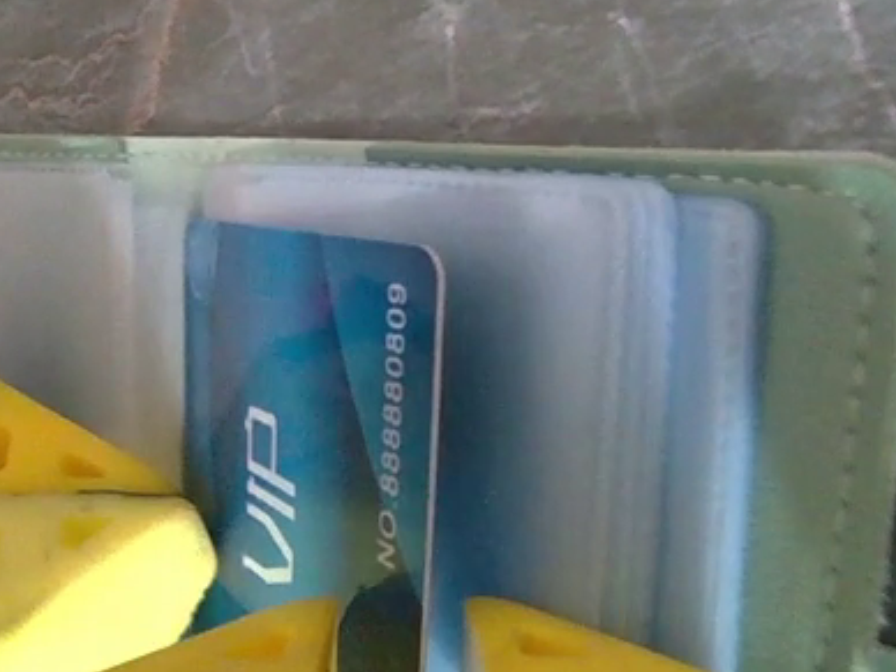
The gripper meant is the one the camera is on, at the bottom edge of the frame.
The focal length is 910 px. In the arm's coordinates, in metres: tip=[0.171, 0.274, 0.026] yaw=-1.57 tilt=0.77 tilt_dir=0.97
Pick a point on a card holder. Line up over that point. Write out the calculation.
Card holder: pixel (844, 379)
Going straight down, the gripper lands at: (413, 637)
Error right in the picture ~ 0.038 m
Error up in the picture ~ 0.029 m
Picture right, in the arm's axes = (cos(yaw), sin(yaw)) = (cos(-1.57), sin(-1.57)) = (0.001, -1.000)
Picture up, in the arm's axes = (-sin(yaw), cos(yaw)) = (1.000, 0.001)
Move = error right * picture right + error up * picture up = 0.038 * (0.001, -1.000) + 0.029 * (1.000, 0.001) = (0.029, -0.038) m
Target = tip + move = (0.171, 0.274) + (0.029, -0.038) = (0.200, 0.236) m
Distance to move = sqrt(0.029**2 + (-0.038)**2) = 0.048 m
Lined up to begin with (within 0.02 m)? 0.048 >= 0.02, so no
